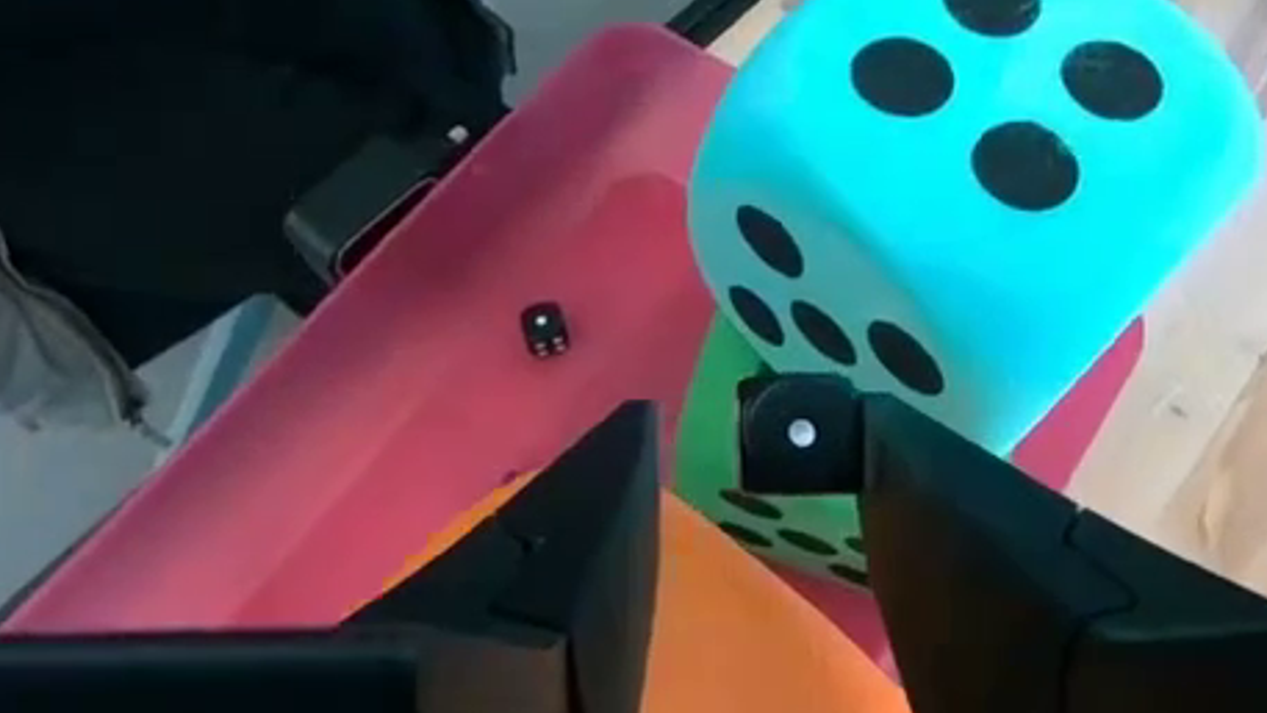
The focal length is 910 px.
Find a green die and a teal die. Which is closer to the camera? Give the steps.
Green die: pixel (799, 531), depth ~ 22.9 cm
Teal die: pixel (980, 151), depth ~ 14.7 cm
Comparison: 14.7 < 22.9
Answer: teal die
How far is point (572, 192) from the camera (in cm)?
31.7
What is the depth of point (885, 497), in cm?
9.3
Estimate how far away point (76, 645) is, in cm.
3.5
